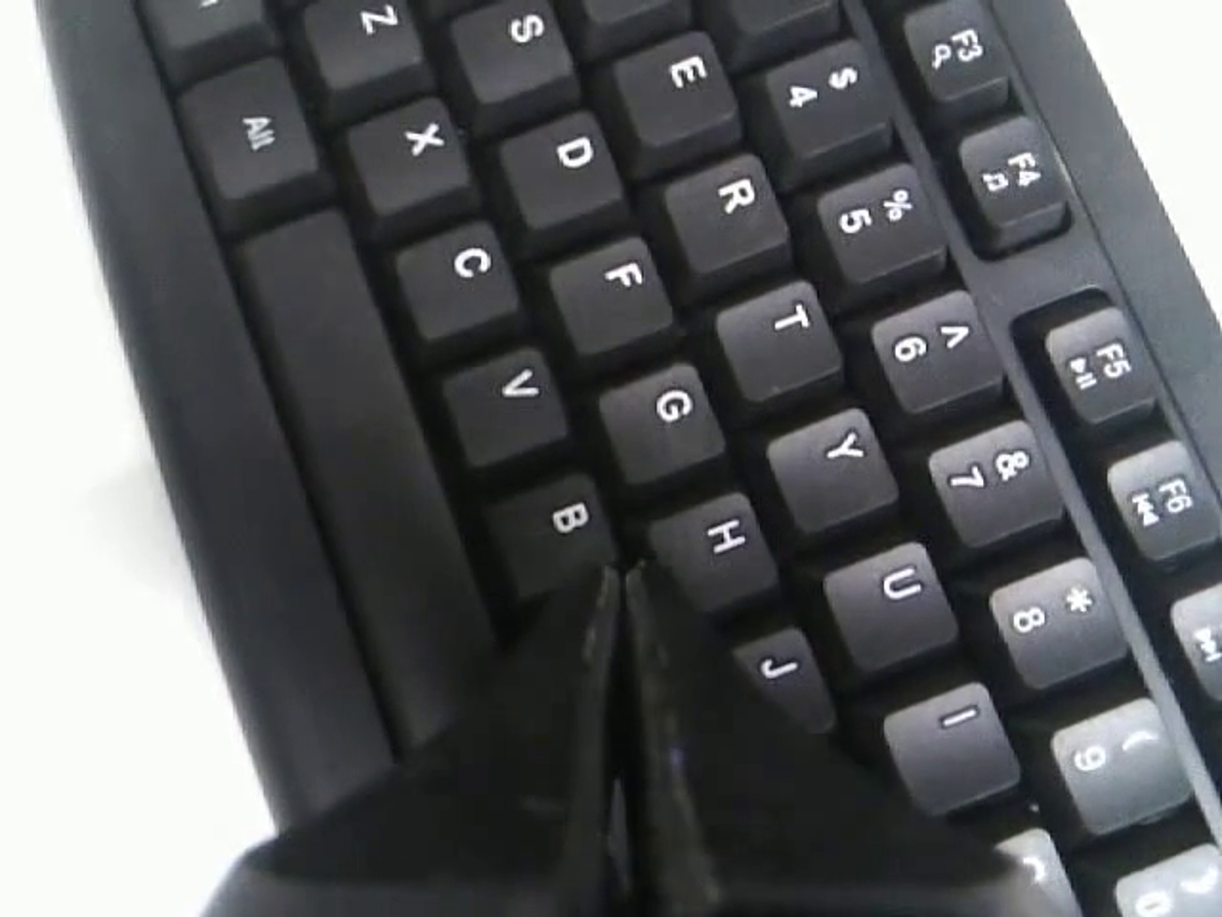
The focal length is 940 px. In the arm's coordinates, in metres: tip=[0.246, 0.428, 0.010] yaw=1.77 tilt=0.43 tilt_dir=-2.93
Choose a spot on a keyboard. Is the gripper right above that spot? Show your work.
Keyboard: at (804, 304)
Going straight down, the gripper lands at: (621, 679)
Error right in the image: about 0.024 m
Error up in the image: about 0.050 m
Image right, in the arm's axes = (cos(yaw), sin(yaw)) = (cos(1.77), sin(1.77)) = (-0.198, 0.980)
Image up, in the arm's axes = (-sin(yaw), cos(yaw)) = (-0.980, -0.198)
Move = error right * image right + error up * image up = 0.024 * (-0.198, 0.980) + 0.050 * (-0.980, -0.198) = (-0.054, 0.014) m
Target = tip + move = (0.246, 0.428) + (-0.054, 0.014) = (0.192, 0.442) m
Distance to move = sqrt((-0.054)^2 + 0.014^2) = 0.056 m
Lined up (within 0.02 m)? 0.056 >= 0.02, so no
